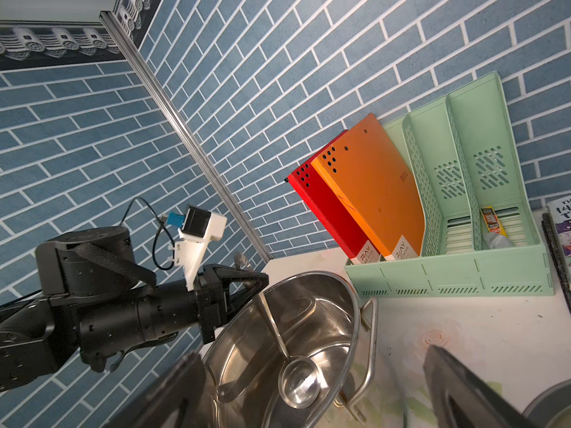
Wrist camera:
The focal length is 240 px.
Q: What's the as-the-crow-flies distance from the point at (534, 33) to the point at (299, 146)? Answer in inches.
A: The distance is about 20.7 in.
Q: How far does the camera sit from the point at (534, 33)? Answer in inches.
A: Looks like 14.6 in.
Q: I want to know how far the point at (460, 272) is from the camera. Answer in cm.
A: Somewhere near 38.4 cm.
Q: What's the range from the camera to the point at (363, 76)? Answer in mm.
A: That's 555 mm.
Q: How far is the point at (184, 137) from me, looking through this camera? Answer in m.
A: About 0.946 m from the camera.
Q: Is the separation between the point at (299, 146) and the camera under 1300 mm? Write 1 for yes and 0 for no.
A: 1
